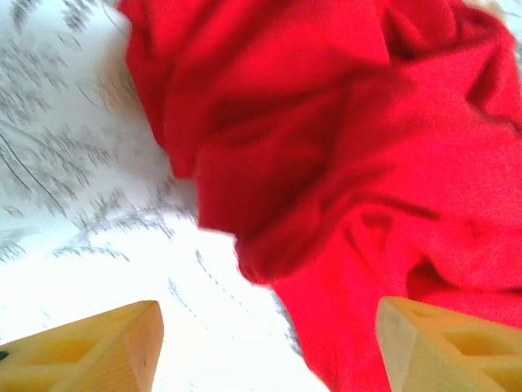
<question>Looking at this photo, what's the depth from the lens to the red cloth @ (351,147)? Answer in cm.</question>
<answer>12.9 cm</answer>
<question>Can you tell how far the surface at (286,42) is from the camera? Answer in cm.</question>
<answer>13.3 cm</answer>
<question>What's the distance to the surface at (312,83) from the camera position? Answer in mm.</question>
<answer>139 mm</answer>
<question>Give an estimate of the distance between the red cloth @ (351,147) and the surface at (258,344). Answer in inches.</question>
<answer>5.0 in</answer>
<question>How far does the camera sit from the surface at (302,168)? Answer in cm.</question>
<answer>13.5 cm</answer>
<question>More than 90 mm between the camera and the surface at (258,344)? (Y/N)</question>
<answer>Y</answer>
